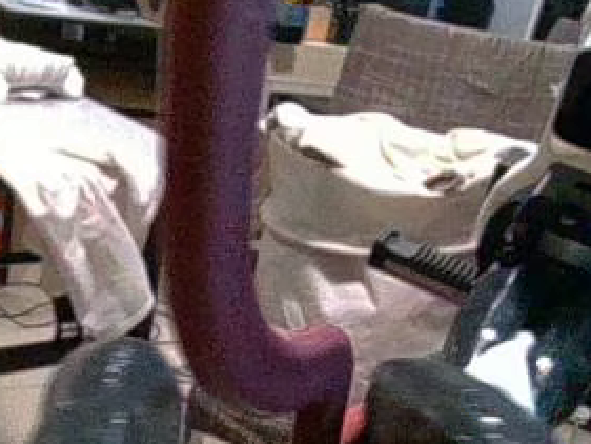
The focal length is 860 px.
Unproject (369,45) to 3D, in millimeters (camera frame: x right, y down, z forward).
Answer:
(106, -260, 1328)

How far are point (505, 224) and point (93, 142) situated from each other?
2.188 ft

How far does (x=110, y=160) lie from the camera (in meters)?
0.86

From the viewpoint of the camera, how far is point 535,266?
249 millimetres

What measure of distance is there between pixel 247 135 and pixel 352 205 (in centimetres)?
93.4

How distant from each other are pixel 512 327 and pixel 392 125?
91.9cm

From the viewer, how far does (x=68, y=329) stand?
912 mm

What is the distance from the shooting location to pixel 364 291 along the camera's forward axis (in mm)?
1034

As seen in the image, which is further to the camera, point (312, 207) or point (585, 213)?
point (312, 207)

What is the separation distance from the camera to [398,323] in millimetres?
1029

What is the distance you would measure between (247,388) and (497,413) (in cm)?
2.4

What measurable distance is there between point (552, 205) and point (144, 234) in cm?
66.6

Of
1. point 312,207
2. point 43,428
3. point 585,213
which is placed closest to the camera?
point 43,428

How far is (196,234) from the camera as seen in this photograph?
0.239 feet

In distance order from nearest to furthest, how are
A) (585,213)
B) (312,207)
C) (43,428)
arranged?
(43,428) < (585,213) < (312,207)

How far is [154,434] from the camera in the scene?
8.2 centimetres

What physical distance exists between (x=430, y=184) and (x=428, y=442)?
3.061 ft

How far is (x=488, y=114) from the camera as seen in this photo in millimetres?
1362

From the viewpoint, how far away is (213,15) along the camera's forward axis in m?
0.07

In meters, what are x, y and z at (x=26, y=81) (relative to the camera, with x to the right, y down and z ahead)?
(-0.346, -0.180, 1.086)

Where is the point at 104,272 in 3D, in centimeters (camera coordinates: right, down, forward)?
(-19.4, 5.2, 84.8)

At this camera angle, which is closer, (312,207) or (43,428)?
(43,428)
